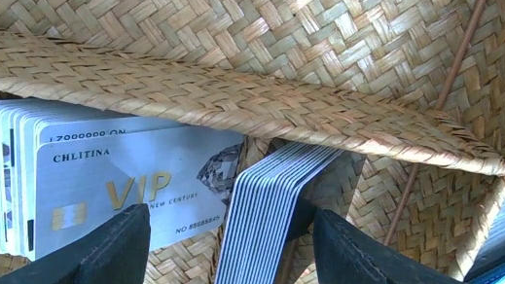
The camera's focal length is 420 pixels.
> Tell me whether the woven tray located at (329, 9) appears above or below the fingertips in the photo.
Above
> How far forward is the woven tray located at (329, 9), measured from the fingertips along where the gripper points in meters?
Approx. 0.071 m
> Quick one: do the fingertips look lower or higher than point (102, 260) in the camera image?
Higher
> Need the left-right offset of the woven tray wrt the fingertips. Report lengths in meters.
0.040 m right
